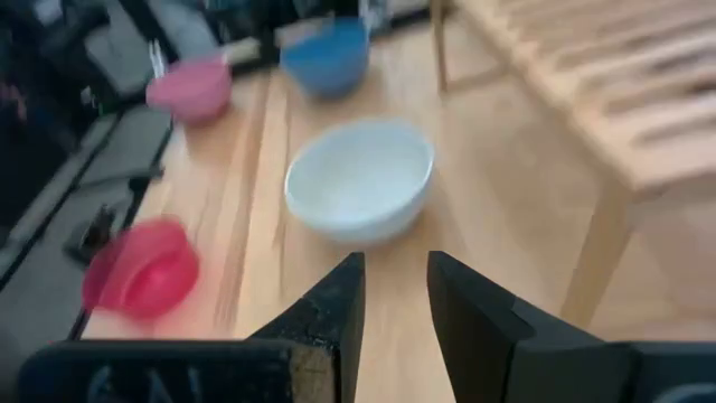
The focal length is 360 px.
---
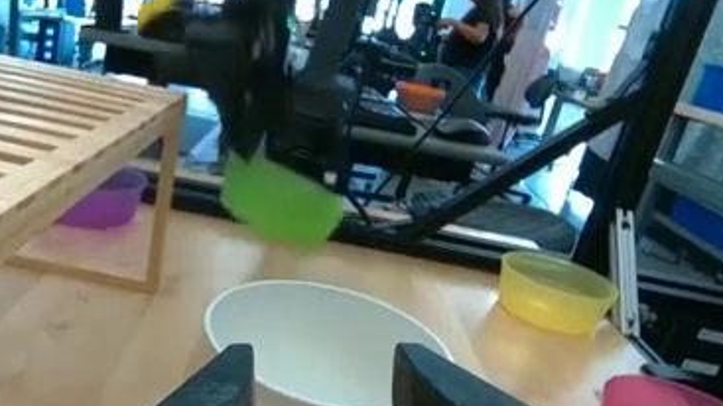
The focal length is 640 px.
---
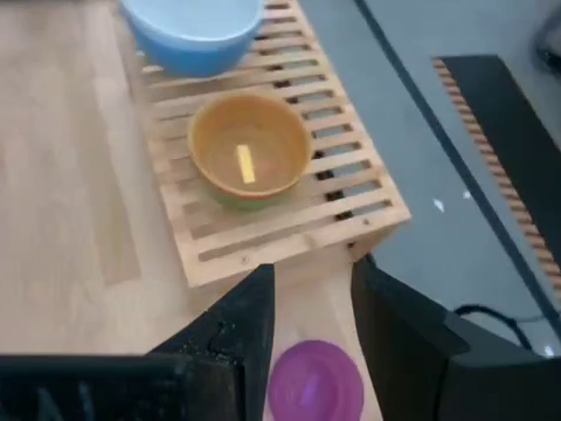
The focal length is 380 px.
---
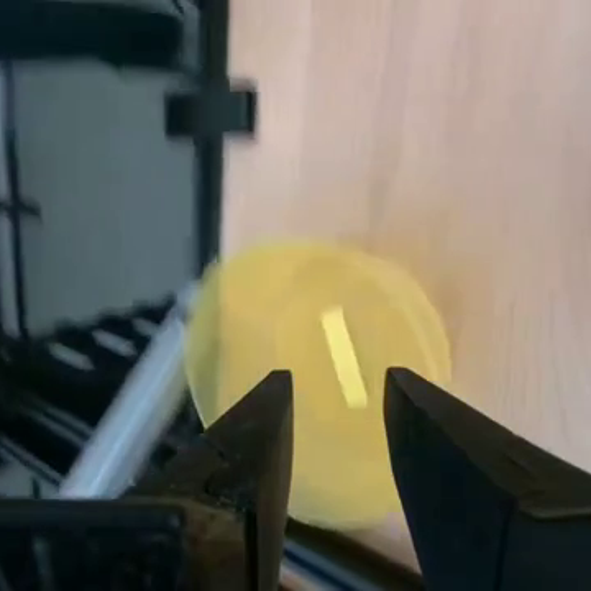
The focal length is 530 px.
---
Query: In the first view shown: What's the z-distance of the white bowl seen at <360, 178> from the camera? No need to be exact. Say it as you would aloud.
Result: forty-one centimetres
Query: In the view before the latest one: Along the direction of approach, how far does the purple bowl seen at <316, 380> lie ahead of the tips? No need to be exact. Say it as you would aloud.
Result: twenty-eight centimetres
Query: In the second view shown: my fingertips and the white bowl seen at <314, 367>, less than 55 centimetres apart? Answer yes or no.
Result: yes
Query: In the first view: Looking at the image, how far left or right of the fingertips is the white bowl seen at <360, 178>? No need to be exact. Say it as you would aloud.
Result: left: one centimetre
